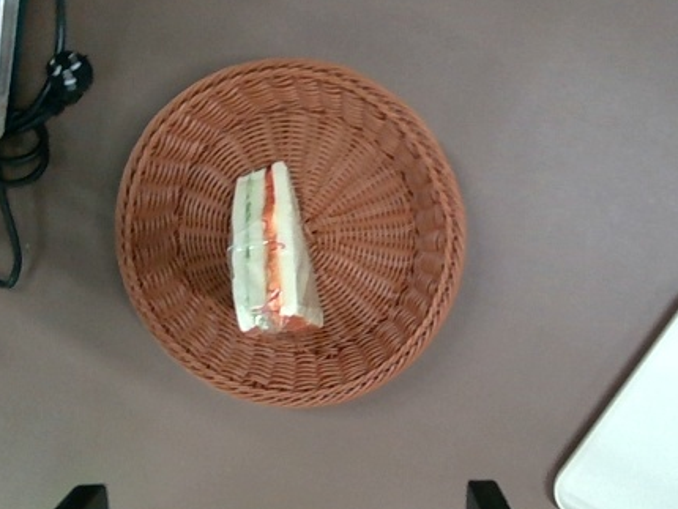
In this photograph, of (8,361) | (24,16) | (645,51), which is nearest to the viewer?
(645,51)

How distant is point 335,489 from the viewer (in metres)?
0.610

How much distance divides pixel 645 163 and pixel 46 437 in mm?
638

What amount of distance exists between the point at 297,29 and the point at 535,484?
1.589 ft

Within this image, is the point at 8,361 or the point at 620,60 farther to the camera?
the point at 8,361

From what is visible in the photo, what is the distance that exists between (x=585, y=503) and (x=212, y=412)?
384mm

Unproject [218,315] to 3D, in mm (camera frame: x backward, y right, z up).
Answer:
(-575, -112, -58)

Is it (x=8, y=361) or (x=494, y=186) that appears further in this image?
(x=8, y=361)

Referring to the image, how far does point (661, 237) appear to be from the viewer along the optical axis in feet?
1.762

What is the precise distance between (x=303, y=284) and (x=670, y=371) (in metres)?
0.356

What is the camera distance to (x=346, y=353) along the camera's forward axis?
558 mm

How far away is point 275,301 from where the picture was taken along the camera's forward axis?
0.452 meters

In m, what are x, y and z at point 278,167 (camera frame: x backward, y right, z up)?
(-0.521, -0.050, 0.072)

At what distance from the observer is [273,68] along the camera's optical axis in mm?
493

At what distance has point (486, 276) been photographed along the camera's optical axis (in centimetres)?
55.9

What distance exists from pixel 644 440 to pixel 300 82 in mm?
459

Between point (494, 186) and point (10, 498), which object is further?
point (10, 498)

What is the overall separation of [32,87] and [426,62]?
352 mm

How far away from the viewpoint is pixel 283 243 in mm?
480

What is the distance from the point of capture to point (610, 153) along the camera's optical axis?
0.530 metres

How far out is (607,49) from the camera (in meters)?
0.517

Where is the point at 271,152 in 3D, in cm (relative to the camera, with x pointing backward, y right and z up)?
(-54.2, -5.8, 8.9)

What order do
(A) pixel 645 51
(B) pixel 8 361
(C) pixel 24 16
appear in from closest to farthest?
(A) pixel 645 51, (C) pixel 24 16, (B) pixel 8 361
